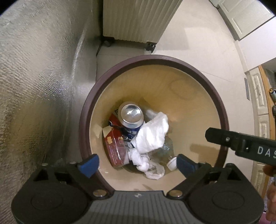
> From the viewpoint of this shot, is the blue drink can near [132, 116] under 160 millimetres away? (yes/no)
no
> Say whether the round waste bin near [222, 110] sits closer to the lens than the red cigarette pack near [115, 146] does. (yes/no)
yes
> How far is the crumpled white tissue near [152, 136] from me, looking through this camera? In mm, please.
263
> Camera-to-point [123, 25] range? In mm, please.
522
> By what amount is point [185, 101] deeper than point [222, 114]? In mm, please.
65
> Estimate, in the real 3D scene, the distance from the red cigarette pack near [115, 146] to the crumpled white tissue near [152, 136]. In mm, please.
82
